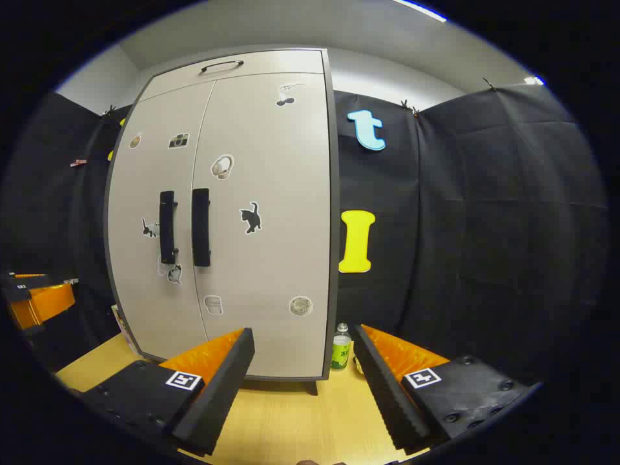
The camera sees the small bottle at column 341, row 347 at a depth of 54 cm.
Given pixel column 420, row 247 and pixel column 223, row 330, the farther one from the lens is pixel column 420, row 247.
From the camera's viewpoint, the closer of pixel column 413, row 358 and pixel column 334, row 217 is pixel column 413, row 358.
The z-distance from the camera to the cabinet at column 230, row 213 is 34 cm.
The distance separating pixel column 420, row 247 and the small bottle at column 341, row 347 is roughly 69 cm.
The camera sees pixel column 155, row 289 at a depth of 33 cm.
